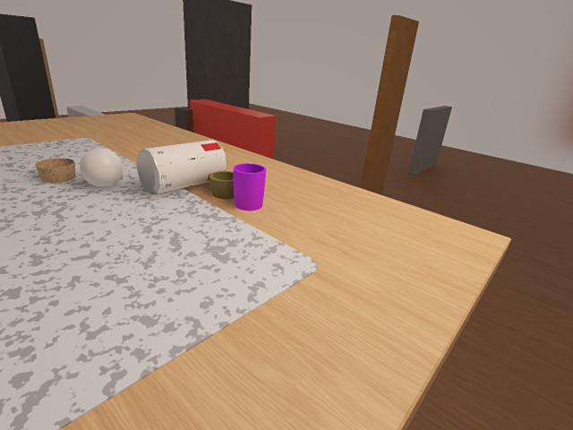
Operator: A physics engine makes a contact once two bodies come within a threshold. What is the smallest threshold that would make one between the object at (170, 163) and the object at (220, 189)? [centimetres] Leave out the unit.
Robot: 0.5
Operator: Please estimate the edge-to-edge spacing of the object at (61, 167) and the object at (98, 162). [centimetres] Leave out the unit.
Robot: 2.7
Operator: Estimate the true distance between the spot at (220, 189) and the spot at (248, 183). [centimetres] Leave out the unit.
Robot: 6.1
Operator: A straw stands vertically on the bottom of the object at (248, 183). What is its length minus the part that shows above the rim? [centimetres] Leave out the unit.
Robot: 4.9
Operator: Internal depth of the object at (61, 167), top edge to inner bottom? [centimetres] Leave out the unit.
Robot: 1.8
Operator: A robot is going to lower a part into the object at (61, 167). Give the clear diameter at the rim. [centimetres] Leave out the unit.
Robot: 4.9
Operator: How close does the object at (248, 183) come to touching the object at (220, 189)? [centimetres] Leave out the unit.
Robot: 0.7
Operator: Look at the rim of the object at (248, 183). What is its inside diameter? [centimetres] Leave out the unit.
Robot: 4.0
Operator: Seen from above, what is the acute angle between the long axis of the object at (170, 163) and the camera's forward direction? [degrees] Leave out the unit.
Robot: 43
